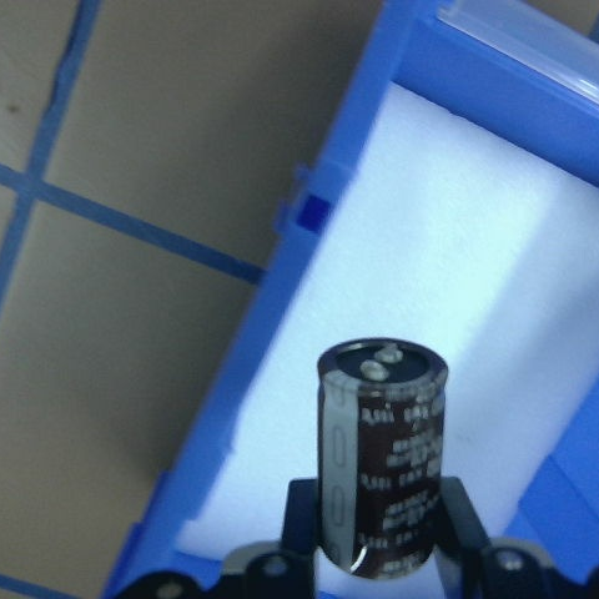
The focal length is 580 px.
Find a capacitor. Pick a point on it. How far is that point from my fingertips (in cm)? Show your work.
Where the fingertips would meet: pixel (374, 512), depth ≈ 16.0 cm
Capacitor: pixel (382, 386), depth ≈ 12.6 cm
Ahead = object depth - fingertip depth = 12.6 - 16.0 = -3.4 cm
Right of the fingertips ≈ -0.1 cm
Down from the fingertips ≈ -4.0 cm
Total distance = √(ahead² + right² + down²) = √((-3.4)² + (-0.1)² + (-4.0)²) = 5.3 cm
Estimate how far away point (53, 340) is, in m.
0.33
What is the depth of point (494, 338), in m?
0.34
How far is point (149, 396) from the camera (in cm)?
33.7
